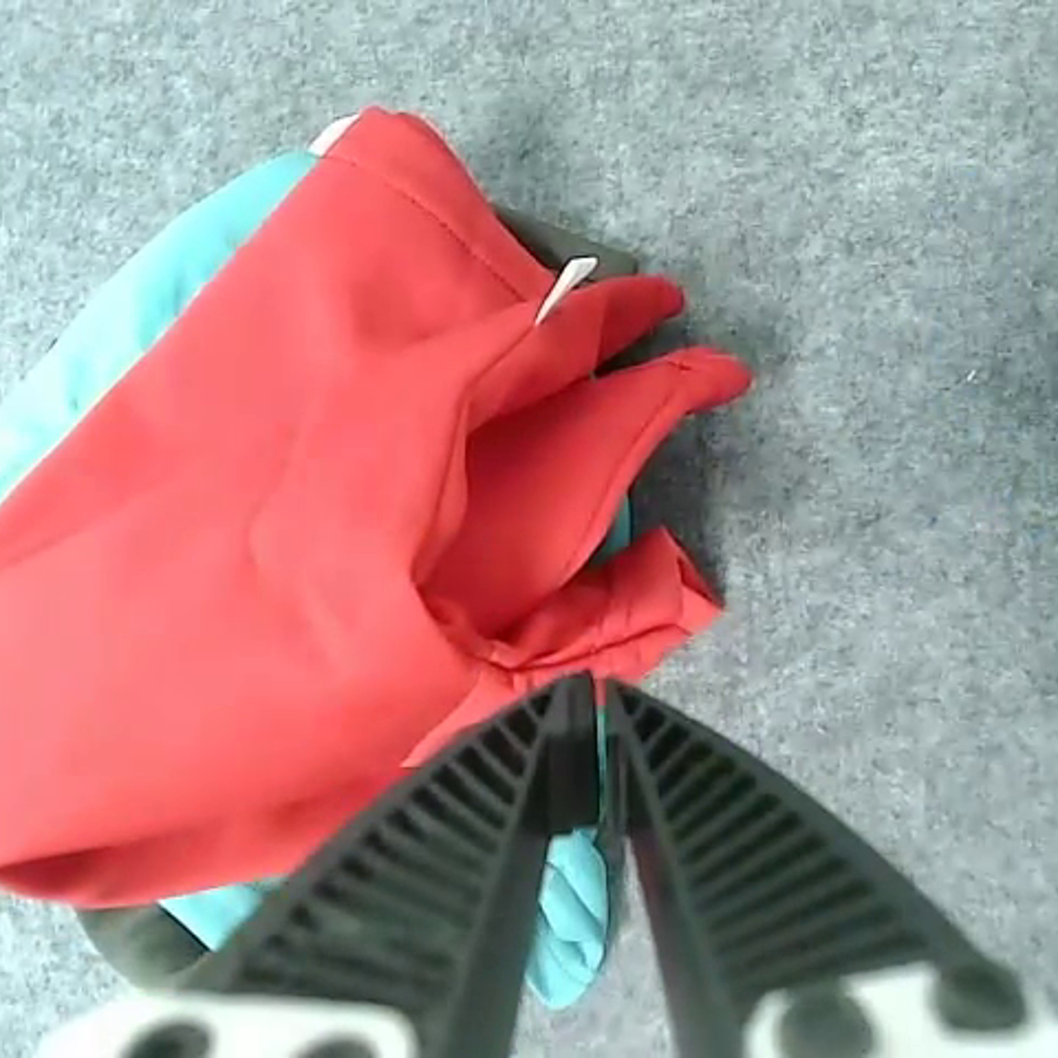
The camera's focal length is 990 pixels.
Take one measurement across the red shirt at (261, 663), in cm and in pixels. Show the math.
True size ≈ 17.8 cm
Opposite edges: (46, 898), (616, 278)
Size in pixels = sqrt((616 - 46)^2 + (898 - 278)^2) = 842 px
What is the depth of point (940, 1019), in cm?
7.4
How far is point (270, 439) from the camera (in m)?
0.205
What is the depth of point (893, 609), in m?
0.278
